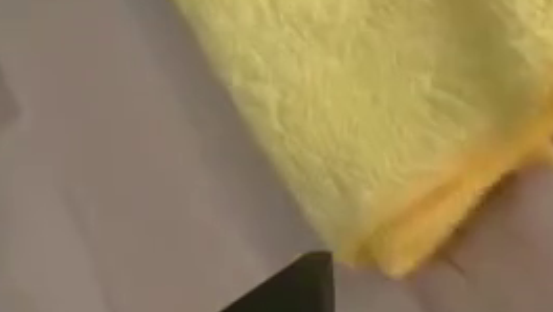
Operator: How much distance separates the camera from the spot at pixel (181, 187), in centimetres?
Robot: Somewhere near 19.6 cm.
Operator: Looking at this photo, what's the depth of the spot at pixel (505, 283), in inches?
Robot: Somewhere near 5.6 in.
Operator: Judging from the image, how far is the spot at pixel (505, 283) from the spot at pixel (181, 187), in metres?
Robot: ~0.094 m
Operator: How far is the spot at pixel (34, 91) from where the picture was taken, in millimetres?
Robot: Somewhere near 232 mm.
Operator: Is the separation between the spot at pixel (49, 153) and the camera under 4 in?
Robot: no
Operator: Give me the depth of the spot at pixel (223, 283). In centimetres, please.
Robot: About 18.6 cm.
